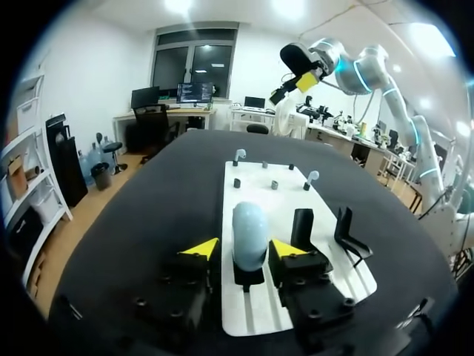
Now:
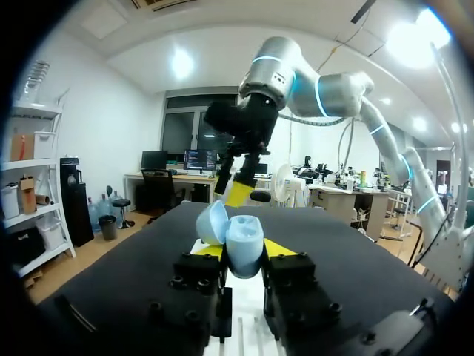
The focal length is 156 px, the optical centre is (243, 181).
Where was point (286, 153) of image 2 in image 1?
hidden
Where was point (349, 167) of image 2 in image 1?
[349, 116]
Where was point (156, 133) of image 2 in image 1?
[146, 70]
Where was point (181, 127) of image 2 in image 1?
[174, 62]
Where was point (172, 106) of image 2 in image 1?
[163, 42]
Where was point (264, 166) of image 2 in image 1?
[260, 101]
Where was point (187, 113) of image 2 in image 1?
[180, 48]
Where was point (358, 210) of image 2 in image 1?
[354, 158]
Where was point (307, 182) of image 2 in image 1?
[307, 121]
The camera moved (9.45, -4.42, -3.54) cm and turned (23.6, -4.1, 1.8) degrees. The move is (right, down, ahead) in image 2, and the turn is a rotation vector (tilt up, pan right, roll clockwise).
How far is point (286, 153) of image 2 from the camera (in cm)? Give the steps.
Same point in image 1: hidden, so can't triangulate
Depth by eye ~ 272.1 cm
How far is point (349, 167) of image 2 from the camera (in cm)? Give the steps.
Same point in image 1: (349, 116)
Lens distortion: too large to triangulate
Depth by eye ~ 210.8 cm
